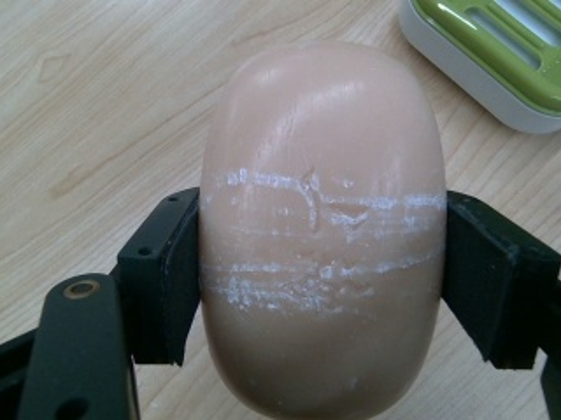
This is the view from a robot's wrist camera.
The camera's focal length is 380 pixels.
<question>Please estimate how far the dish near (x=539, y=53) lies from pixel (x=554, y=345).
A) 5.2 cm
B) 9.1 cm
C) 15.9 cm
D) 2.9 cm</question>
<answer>C</answer>
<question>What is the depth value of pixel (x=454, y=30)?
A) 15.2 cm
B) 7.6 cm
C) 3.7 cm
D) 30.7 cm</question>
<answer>A</answer>
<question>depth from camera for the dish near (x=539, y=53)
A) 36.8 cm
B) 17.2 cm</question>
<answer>B</answer>
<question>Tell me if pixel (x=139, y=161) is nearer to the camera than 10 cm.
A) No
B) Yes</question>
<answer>A</answer>
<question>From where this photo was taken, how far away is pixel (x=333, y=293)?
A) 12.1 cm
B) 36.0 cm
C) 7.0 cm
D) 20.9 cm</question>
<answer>C</answer>
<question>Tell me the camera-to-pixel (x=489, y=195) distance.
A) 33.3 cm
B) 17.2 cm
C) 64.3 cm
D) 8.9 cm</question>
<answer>B</answer>
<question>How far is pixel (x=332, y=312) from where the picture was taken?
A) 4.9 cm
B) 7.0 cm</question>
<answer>B</answer>
